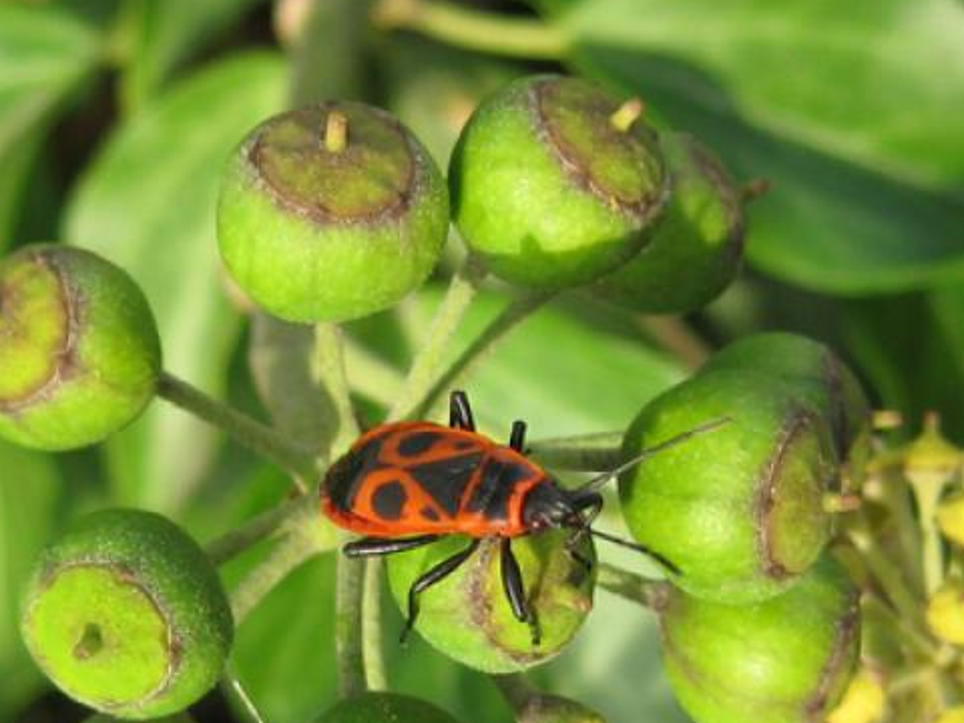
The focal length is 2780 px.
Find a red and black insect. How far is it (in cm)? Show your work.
Pixel: (454, 499)
Edges: (322, 478), (671, 567)
Apparent span = sqrt((671 - 322)^2 + (567 - 478)^2) = 360 px
Actual span: about 1.1 cm
Depth = focal length * actual span / apparent span = 2780 * 1.1 / 360 = 8.5 cm
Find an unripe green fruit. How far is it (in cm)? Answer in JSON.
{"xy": [730, 485], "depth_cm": 8.1}
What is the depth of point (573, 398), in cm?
11.1
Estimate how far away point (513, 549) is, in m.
0.079
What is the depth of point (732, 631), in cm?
8.4
